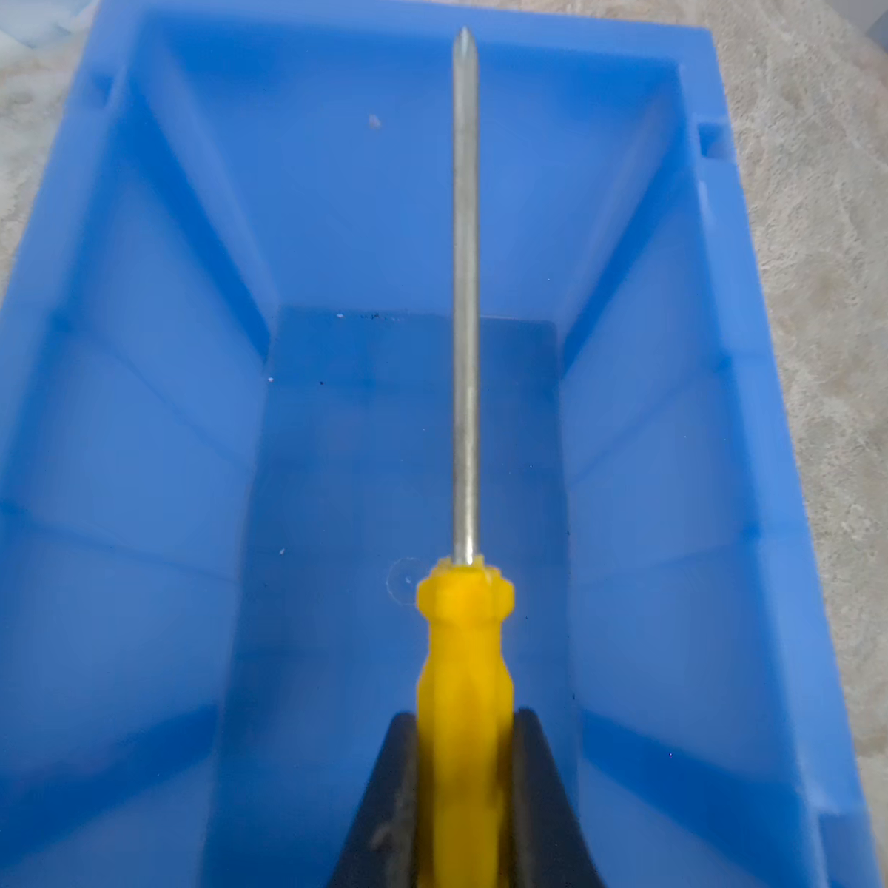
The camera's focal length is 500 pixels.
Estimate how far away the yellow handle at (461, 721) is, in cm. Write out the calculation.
Physical span ≈ 1.6 cm
Edge pixels: (417, 721), (511, 721)
Span in the image = 511 - 417 = 94 px
Depth = focal length * physical span / span in the image = 500 * 1.6 / 94 = 8.5 cm
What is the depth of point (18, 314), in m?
0.094
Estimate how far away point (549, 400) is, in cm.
21.4
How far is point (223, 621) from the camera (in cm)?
17.2
